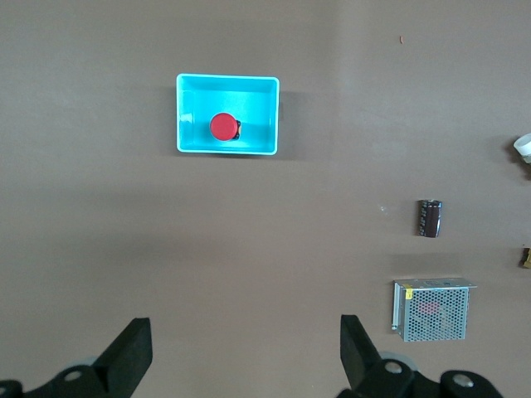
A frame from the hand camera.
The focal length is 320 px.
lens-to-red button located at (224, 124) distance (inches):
17.7
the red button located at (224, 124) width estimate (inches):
1.5
